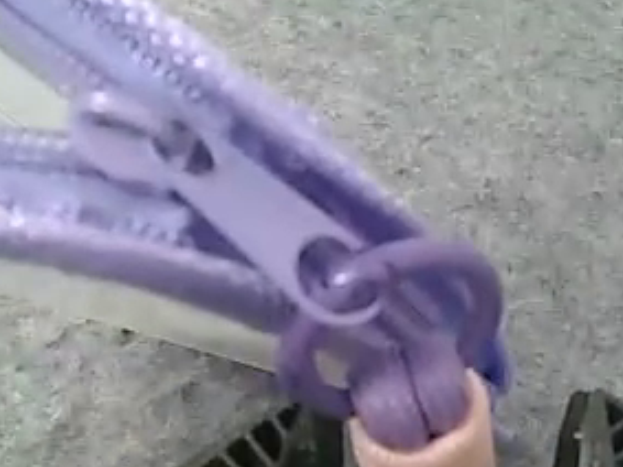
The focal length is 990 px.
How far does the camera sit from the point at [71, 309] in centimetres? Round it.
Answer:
Approximately 30 cm.
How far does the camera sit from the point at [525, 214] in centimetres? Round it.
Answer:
The point at [525, 214] sits about 32 cm away.
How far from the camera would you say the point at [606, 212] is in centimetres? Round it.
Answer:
About 32 cm.
